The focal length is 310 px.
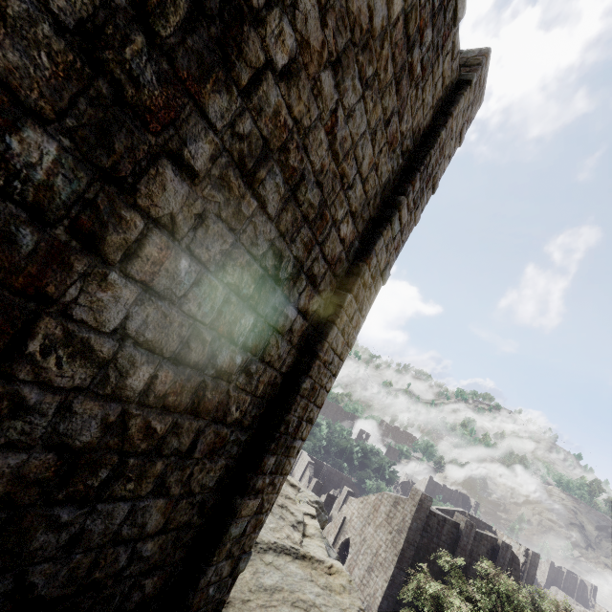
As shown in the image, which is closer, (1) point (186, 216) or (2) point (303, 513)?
(1) point (186, 216)

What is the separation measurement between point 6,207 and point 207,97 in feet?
5.44

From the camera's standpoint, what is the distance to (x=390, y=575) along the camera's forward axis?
24.5 m

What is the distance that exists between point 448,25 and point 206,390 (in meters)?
7.55

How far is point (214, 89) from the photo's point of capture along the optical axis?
2549 mm

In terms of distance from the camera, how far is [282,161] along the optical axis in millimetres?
3453

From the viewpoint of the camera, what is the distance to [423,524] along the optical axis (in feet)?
84.5

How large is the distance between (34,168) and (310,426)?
5372 millimetres

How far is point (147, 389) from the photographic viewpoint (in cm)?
294

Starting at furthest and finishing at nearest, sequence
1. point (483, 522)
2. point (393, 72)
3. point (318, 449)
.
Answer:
point (318, 449) > point (483, 522) > point (393, 72)

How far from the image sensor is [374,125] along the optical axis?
4797mm

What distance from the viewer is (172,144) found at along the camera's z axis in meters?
2.41

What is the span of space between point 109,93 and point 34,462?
106 inches

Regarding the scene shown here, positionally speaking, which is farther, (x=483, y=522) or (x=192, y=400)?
(x=483, y=522)

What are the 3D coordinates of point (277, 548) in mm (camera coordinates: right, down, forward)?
(-697, 5991, 7562)

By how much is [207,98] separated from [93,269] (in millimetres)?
1649

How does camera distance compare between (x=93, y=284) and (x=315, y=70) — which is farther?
(x=315, y=70)

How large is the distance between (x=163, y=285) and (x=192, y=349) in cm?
83

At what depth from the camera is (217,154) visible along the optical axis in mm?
2760

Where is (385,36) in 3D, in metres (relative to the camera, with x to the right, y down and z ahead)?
(1.11, -3.74, 4.25)

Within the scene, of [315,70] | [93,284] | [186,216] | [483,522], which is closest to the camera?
[93,284]

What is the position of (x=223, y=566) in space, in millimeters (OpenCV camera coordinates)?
(-1263, 3978, 4672)

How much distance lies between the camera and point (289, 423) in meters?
5.03
